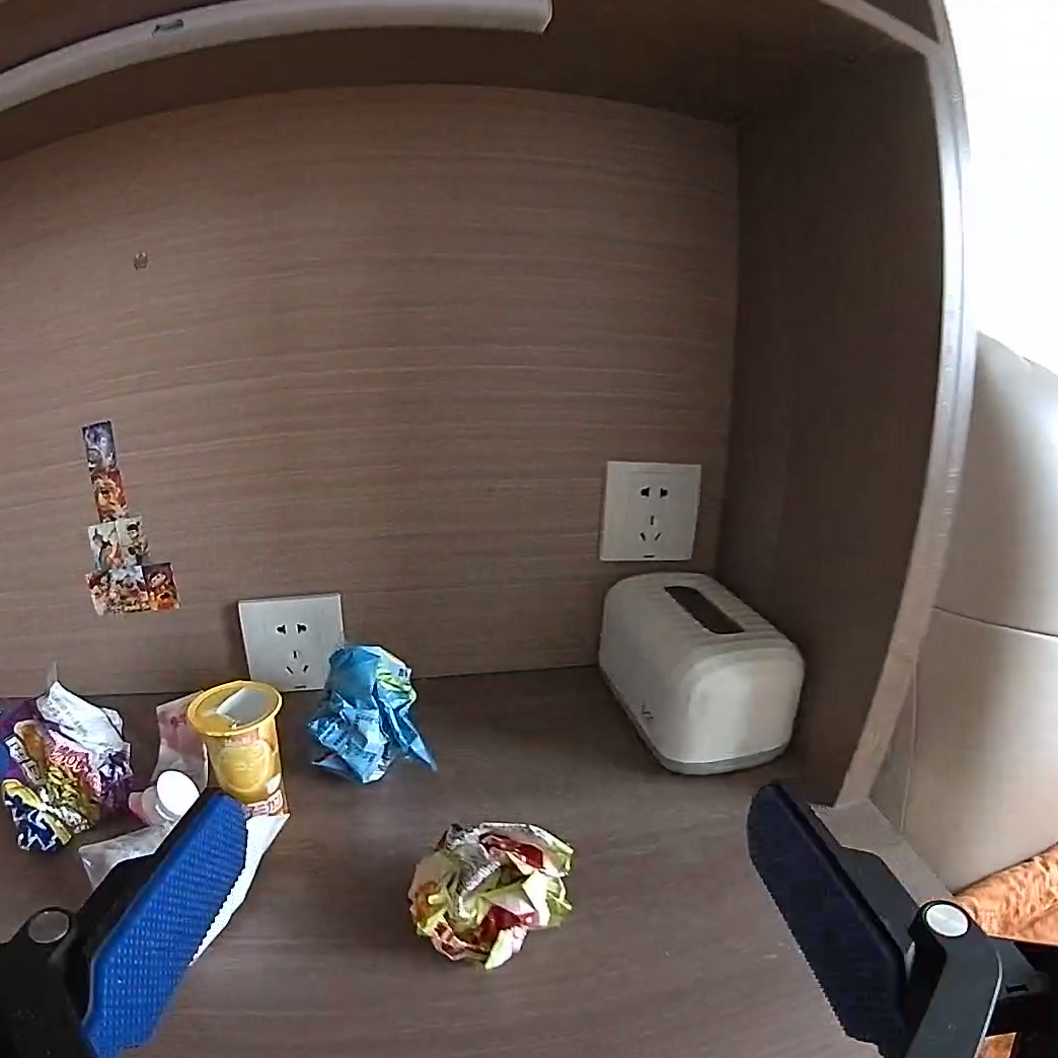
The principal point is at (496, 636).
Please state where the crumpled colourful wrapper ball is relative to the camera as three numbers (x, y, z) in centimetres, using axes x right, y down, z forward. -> (-0.2, 12.6, 27.3)
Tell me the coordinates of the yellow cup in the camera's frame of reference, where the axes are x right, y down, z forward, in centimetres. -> (-14.1, 6.8, 31.9)
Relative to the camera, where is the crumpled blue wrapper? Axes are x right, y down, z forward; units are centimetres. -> (-8.1, 5.6, 37.7)
